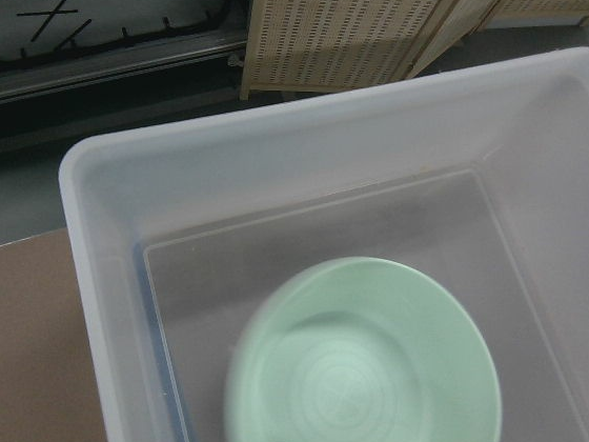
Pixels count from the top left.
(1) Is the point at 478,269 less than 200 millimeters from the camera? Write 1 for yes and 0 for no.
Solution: 0
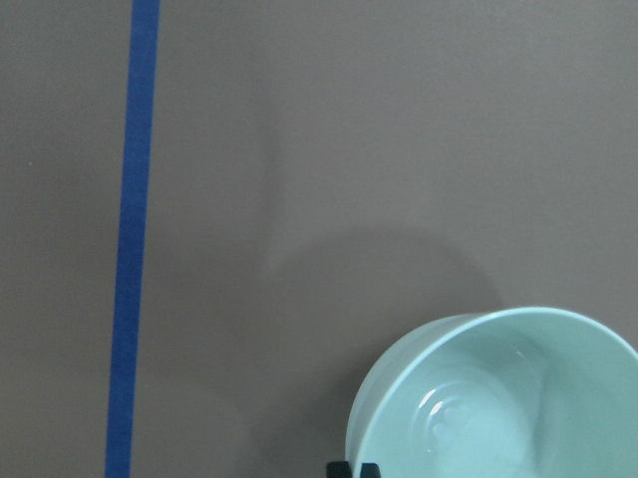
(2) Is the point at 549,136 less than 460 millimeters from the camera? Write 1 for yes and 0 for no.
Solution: 1
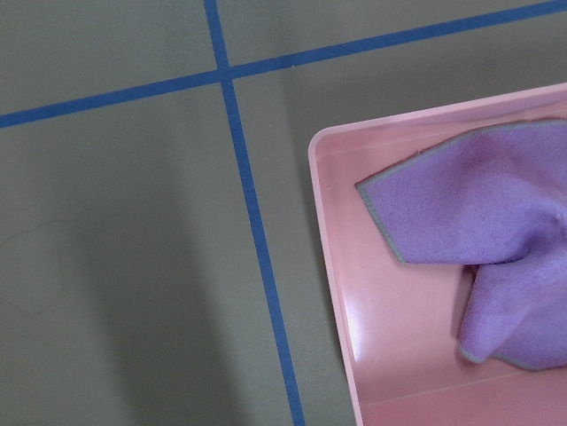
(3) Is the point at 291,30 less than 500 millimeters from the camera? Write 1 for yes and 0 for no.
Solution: 1
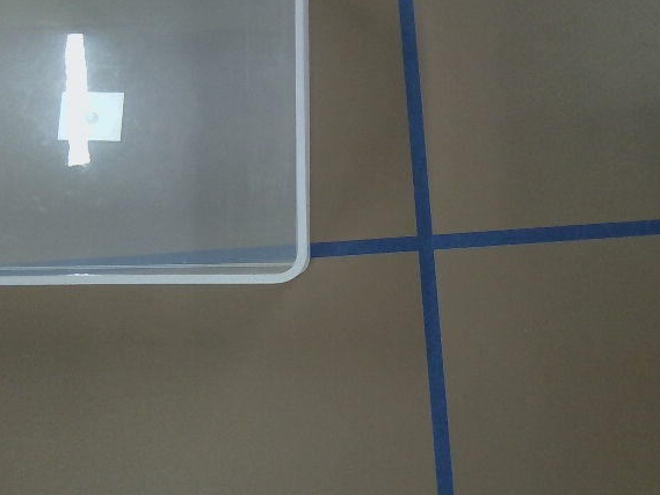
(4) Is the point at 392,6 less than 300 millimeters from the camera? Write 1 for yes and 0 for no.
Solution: 0
